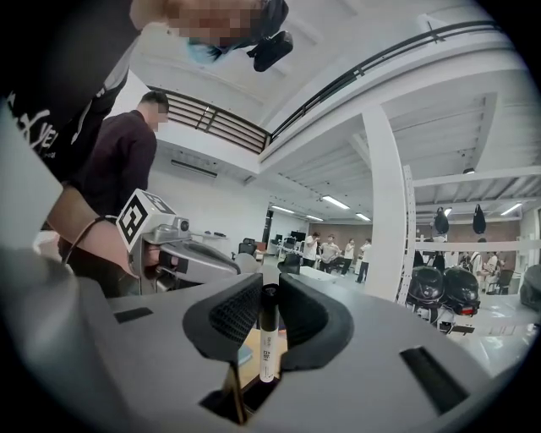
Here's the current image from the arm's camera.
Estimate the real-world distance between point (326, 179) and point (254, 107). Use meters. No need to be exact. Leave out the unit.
4.5

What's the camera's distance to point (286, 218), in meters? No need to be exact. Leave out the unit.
5.4

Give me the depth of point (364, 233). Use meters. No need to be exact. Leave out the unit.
4.4

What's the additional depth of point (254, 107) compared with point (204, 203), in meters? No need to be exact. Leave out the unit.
0.9

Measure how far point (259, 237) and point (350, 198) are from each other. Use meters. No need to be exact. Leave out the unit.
3.4

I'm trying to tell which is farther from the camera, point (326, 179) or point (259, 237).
point (259, 237)

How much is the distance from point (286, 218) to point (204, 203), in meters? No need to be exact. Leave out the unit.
3.3

